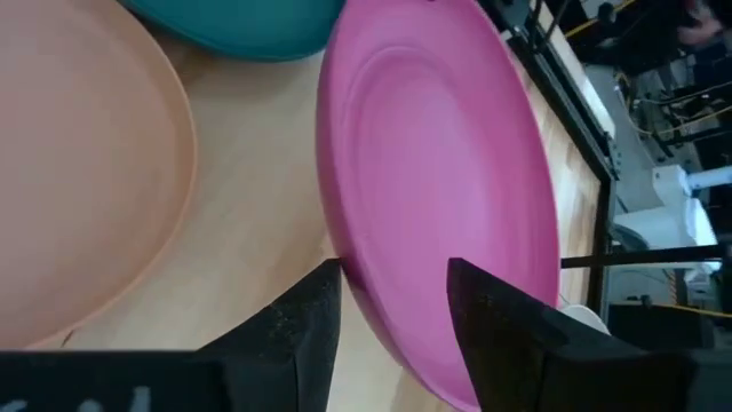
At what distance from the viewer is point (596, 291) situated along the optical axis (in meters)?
0.501

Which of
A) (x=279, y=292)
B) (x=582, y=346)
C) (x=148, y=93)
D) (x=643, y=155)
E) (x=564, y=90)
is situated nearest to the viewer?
(x=582, y=346)

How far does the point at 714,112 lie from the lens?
332.1cm

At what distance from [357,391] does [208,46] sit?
242mm

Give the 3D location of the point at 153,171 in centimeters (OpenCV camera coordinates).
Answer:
(-11.4, -2.0, 20.1)

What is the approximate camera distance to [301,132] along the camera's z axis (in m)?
0.265

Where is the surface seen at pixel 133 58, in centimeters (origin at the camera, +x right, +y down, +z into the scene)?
(-12.8, -8.3, 20.3)

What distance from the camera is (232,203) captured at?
8.87 inches

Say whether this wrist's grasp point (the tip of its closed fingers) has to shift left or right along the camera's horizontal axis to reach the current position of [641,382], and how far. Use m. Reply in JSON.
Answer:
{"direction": "right", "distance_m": 0.022}

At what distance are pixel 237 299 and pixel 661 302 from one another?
9.175ft

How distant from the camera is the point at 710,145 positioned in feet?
11.471

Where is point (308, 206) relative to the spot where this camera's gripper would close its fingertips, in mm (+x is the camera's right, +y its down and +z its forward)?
(-49, -20, 149)

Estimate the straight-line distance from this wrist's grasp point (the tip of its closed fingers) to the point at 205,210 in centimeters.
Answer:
14.8

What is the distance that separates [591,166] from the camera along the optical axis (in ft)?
1.947

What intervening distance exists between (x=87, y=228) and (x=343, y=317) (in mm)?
161

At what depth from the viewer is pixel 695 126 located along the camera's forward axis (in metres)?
3.452

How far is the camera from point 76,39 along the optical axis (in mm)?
188

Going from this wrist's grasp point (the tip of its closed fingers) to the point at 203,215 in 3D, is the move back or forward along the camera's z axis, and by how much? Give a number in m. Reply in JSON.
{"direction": "forward", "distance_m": 0.104}

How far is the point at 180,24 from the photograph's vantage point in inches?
8.55

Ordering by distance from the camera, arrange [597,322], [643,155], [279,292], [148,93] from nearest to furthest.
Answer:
[148,93]
[279,292]
[597,322]
[643,155]

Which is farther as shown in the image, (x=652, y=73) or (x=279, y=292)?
(x=652, y=73)

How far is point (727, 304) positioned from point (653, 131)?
2008mm

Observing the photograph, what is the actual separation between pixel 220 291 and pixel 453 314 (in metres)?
0.156

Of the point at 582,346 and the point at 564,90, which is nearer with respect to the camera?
the point at 582,346

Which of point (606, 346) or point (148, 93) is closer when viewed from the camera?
point (606, 346)

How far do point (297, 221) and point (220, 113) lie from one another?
0.275ft

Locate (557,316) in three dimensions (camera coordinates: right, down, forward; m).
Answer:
(0.037, 0.021, 0.071)
